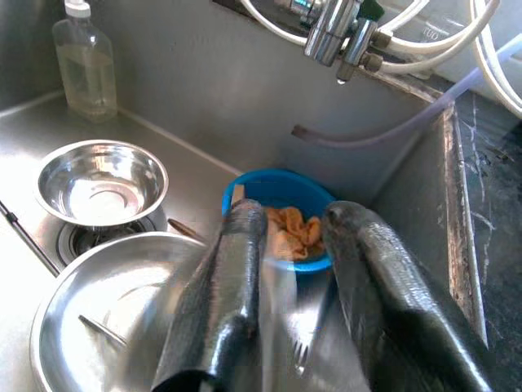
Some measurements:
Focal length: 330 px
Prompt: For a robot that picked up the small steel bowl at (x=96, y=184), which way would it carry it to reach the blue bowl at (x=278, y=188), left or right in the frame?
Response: right

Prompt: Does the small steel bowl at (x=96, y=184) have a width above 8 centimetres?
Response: Yes

